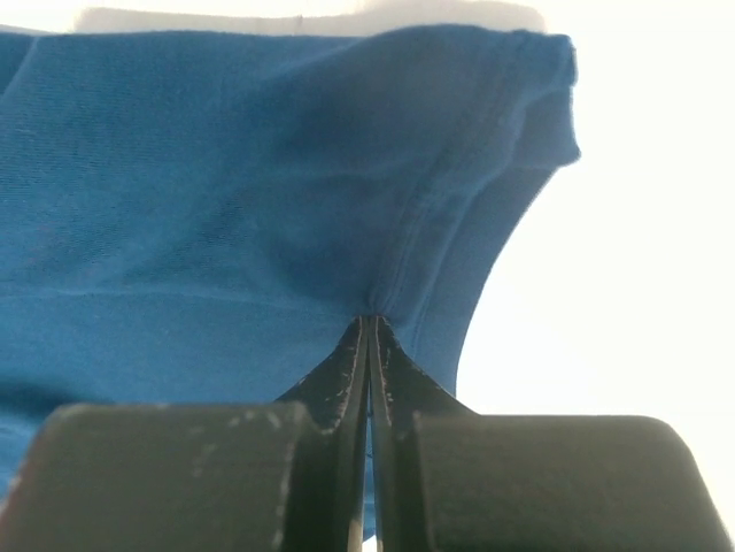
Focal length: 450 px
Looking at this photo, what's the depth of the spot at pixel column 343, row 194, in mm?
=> About 141 millimetres.
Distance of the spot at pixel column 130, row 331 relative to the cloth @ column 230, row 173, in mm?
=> About 78 millimetres.
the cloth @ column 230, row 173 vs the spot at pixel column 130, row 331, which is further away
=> The spot at pixel column 130, row 331.
